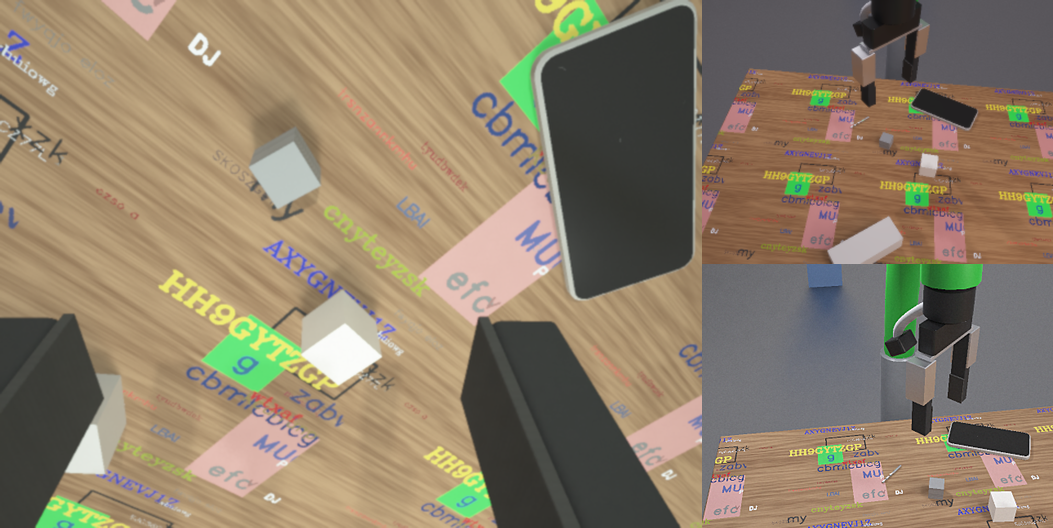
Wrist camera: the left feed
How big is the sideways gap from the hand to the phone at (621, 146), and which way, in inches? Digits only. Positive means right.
5.9
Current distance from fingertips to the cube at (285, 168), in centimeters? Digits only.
12.7
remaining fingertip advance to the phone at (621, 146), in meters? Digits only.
0.147
